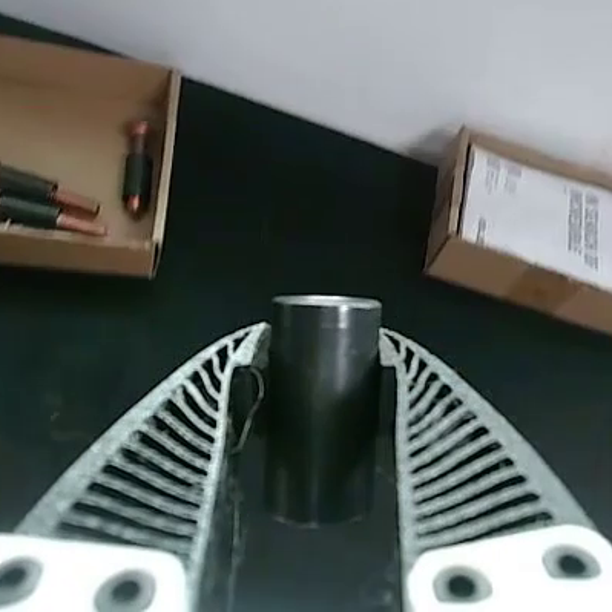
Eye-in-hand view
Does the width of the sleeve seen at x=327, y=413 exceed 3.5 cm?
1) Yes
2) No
2)
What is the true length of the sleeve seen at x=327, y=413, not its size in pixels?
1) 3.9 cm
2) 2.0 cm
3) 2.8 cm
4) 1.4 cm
1)
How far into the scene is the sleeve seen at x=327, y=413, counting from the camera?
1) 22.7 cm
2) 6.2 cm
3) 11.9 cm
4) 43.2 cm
3)
